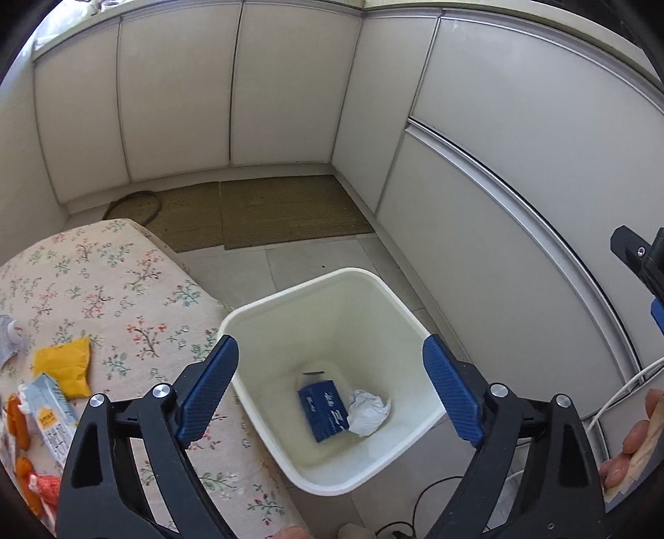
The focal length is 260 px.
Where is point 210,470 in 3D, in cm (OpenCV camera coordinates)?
(-10.8, 17.8, 15.7)

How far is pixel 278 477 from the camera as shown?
0.628 ft

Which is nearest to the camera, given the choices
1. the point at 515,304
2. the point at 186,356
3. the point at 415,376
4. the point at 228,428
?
the point at 228,428

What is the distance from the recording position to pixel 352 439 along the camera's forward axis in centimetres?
38.9

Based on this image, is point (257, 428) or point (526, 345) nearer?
point (257, 428)

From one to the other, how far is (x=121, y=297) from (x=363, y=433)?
40.7 centimetres

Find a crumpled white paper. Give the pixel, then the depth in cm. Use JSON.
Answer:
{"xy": [367, 413], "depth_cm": 36.2}

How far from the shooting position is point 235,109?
695 millimetres

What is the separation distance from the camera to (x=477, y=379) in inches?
2.87

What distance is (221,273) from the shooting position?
0.638m

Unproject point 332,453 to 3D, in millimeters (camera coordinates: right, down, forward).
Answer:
(1, 316, 362)

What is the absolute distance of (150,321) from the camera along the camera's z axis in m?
0.243

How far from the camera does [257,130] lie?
78.9 cm

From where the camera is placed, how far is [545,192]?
281mm

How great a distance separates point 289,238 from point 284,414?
0.518 m

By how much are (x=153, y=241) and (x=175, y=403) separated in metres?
0.470

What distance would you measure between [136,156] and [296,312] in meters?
0.854

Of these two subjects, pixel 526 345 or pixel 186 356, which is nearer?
pixel 186 356
